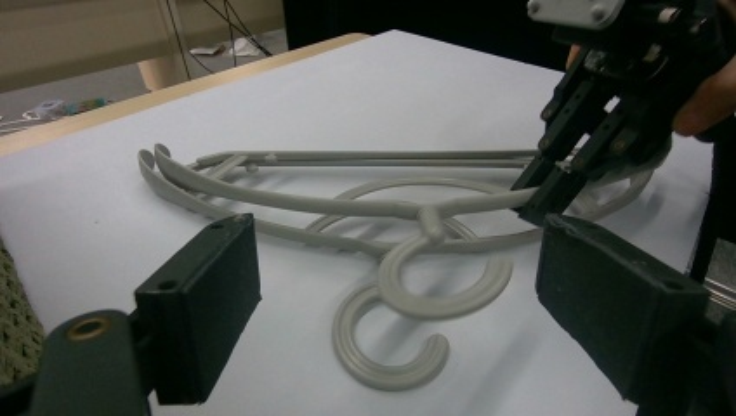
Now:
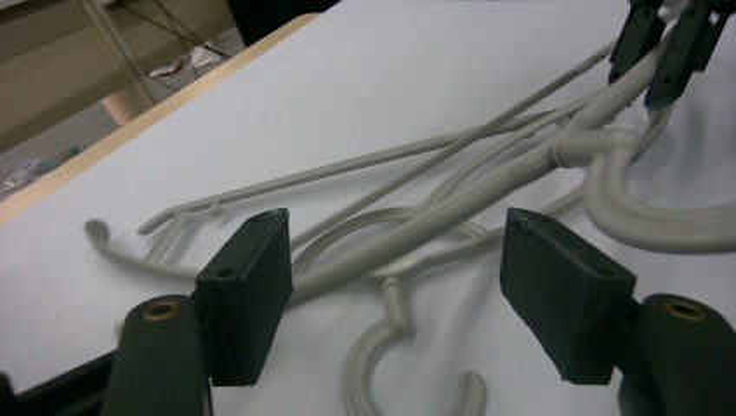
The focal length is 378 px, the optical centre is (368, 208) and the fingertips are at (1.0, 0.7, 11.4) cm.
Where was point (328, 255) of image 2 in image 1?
[339, 227]
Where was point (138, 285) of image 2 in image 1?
[172, 212]
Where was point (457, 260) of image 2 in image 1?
[449, 254]
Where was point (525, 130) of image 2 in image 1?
[517, 161]
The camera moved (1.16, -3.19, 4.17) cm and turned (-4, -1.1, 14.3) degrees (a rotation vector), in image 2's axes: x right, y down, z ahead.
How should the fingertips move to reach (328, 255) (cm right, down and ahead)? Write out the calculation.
Same point in image 1: (339, 227)
Lens distortion: small
Corrected for the turn = (339, 227) rotated by (4, 1.1, -14.3) degrees = (349, 207)
Shift in y = 207 - 255 = -48 px
Pixels from centre = 207 - 208 = -1 px
Depth = (focal length * move down - pixels from centre * move ahead) / shift = (378 * (-3.19) - (-1) * 4.17) / (-48) = (-1205.82 - (-4.17)) / (-48) = -1201.65 / (-48) = 25.0 cm
Right of the camera = (x - centre x) * depth / focal length = (328 - 368) * 25.0 / 378 = -2.6 cm
Down from the camera = (y - centre y) * depth / focal length = (255 - 208) * 25.0 / 378 = 3.1 cm
Offset = (right, down, depth) - fingertips = (-2.6, 3.1, 25.0) - (1.0, 0.7, 11.4) = (-3.6, 2.4, 13.6) cm
Would closing now pinch that exact spot? no
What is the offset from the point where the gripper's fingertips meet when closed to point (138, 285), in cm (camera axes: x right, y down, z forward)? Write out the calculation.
Same point in image 1: (172, 212)
Lens distortion: small
Corrected for the turn = (172, 212) rotated by (4, 1.1, -14.3) degrees = (185, 233)
Shift in y = 233 - 285 = -52 px
Pixels from centre = 233 - 208 = 25 px
Depth = (focal length * move down - pixels from centre * move ahead) / shift = (378 * (-3.19) - 25 * 4.17) / (-52) = (-1205.82 - 104.25) / (-52) = -1310.07 / (-52) = 25.2 cm
Right of the camera ~ -15.5 cm
Down from the camera ~ 5.2 cm
Offset = (right, down, depth) - fingertips = (-15.5, 5.2, 25.2) - (1.0, 0.7, 11.4) = (-16.5, 4.5, 13.8) cm
Would closing now pinch that exact spot? no
